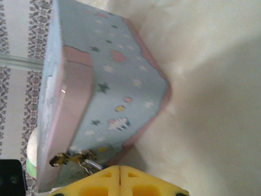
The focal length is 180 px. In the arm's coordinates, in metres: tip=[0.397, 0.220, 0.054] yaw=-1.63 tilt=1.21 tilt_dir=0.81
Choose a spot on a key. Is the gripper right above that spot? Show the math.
Key: at (72, 157)
Spot straight below the gripper: (179, 169)
Gap right in the image ≈ -0.064 m
Gap up in the image ≈ 0.005 m
Image right, in the arm's axes = (cos(yaw), sin(yaw)) = (cos(-1.63), sin(-1.63)) = (-0.059, -0.998)
Image up, in the arm's axes = (-sin(yaw), cos(yaw)) = (0.998, -0.059)
Move = gap right * image right + gap up * image up = -0.064 * (-0.059, -0.998) + 0.005 * (0.998, -0.059) = (0.009, 0.064) m
Target = tip + move = (0.397, 0.220) + (0.009, 0.064) = (0.406, 0.284) m
Distance to move = sqrt(0.009^2 + 0.064^2) = 0.065 m
Lined up (within 0.02 m)? 0.065 >= 0.02, so no
